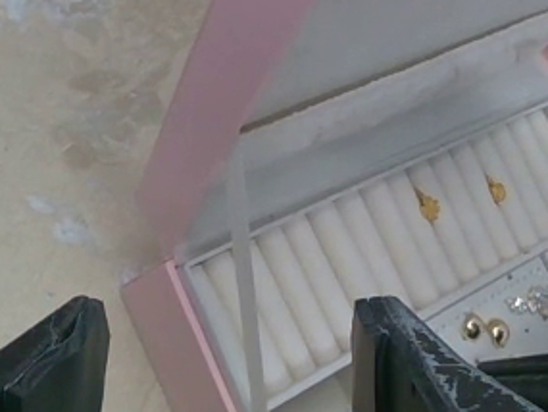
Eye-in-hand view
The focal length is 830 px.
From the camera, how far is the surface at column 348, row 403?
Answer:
13 in.
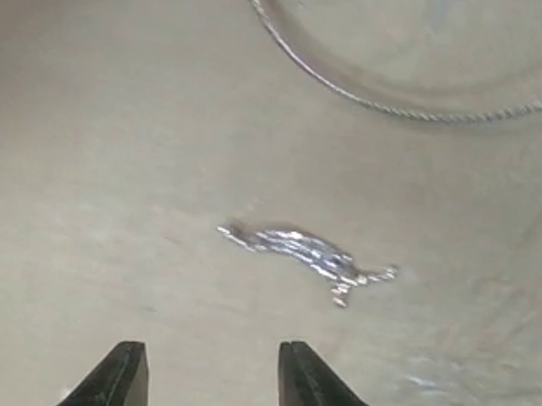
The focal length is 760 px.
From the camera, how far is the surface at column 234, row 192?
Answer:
8 in.
